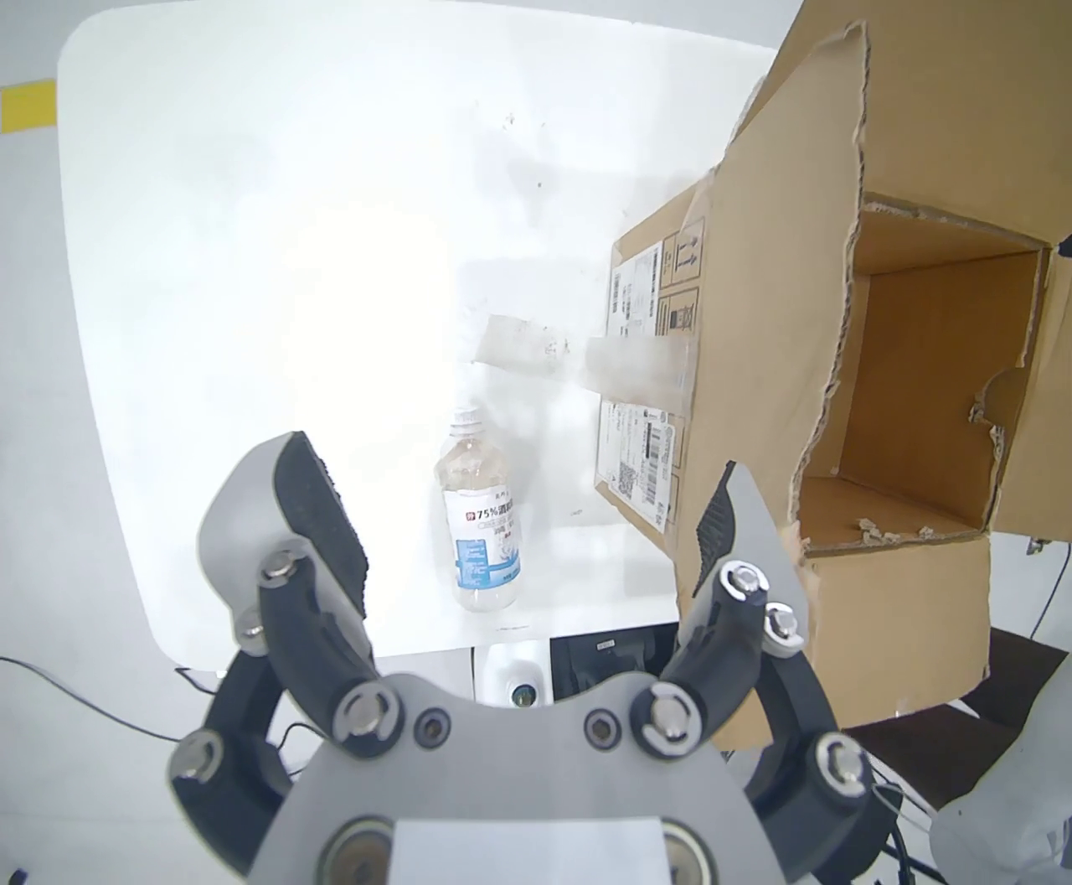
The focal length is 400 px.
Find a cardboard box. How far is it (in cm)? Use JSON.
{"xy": [883, 318], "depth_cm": 39.9}
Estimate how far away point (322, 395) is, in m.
0.35
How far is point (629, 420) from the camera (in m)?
0.32
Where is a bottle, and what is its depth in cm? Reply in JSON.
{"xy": [474, 480], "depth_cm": 33.4}
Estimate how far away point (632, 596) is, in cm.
45.4
